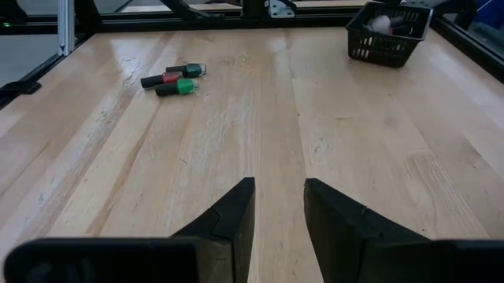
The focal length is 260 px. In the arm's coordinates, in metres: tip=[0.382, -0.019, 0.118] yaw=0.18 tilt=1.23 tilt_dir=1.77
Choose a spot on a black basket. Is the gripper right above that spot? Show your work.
Black basket: pixel (379, 48)
Going straight down, the gripper lands: below the image
Gap right in the image ≈ 0.178 m
Gap up in the image ≈ 0.324 m
Image right, in the arm's axes = (cos(yaw), sin(yaw)) = (cos(0.18), sin(0.18)) = (0.984, 0.179)
Image up, in the arm's axes = (-sin(yaw), cos(yaw)) = (-0.179, 0.984)
Move = gap right * image right + gap up * image up = 0.178 * (0.984, 0.179) + 0.324 * (-0.179, 0.984) = (0.117, 0.351) m
New position = tip + move = (0.382, -0.019) + (0.117, 0.351) = (0.499, 0.332) m
Distance to move = sqrt(0.117^2 + 0.351^2) = 0.370 m
Lined up (within 0.02 m)? 0.370 >= 0.02, so no
